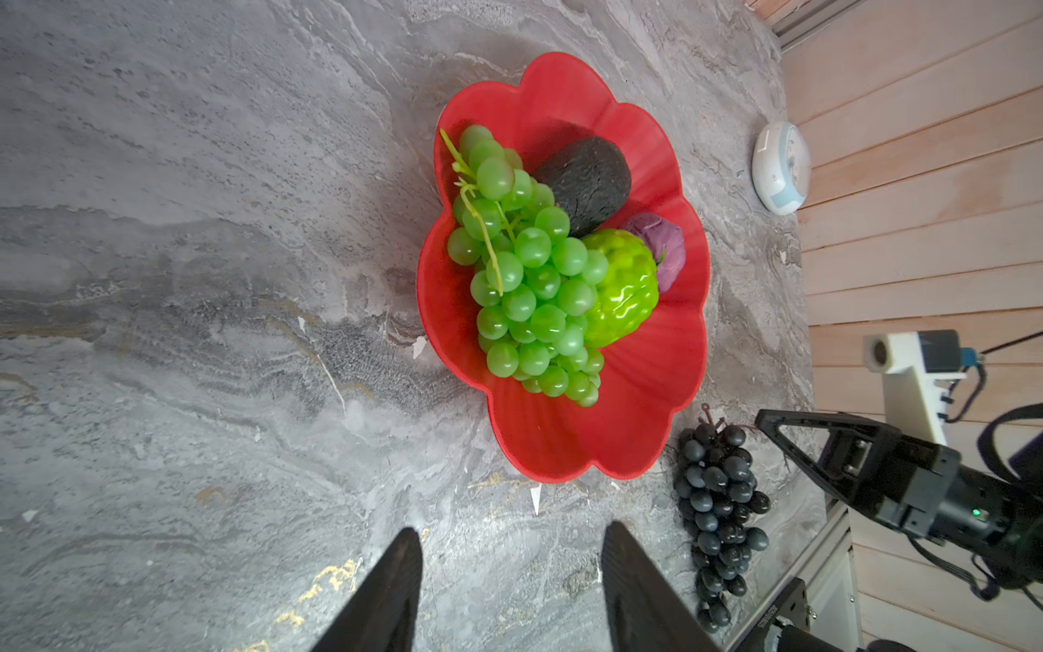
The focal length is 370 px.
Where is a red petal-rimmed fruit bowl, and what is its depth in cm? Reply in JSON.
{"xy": [555, 438], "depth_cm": 23.0}
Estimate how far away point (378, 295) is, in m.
0.206
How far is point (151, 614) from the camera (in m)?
0.149
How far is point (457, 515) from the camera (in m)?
0.224
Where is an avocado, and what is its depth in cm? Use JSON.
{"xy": [584, 173], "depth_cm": 22.1}
